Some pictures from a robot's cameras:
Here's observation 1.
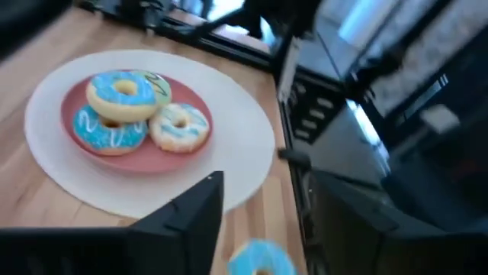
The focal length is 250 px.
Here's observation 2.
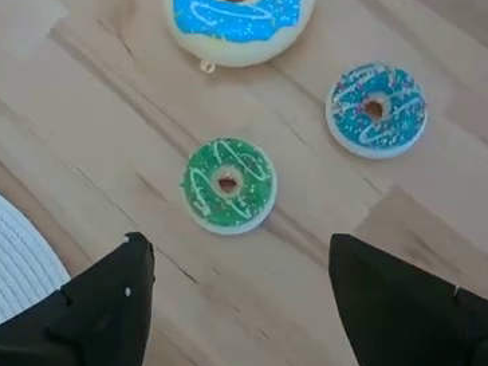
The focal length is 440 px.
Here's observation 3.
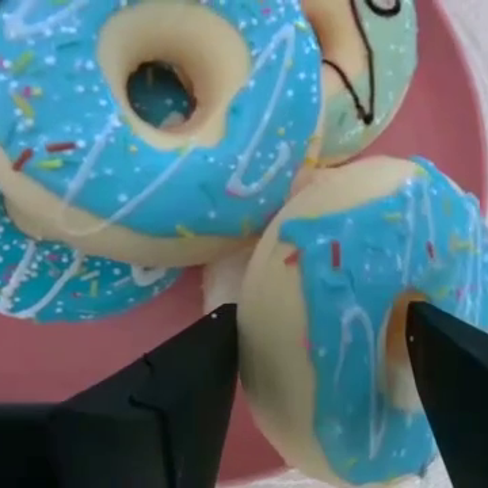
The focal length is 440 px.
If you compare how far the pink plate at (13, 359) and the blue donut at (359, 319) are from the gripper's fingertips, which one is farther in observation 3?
the pink plate
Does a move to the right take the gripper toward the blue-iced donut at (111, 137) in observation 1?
no
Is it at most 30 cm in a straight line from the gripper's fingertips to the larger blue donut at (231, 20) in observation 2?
yes
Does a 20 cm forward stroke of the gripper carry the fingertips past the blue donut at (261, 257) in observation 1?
yes
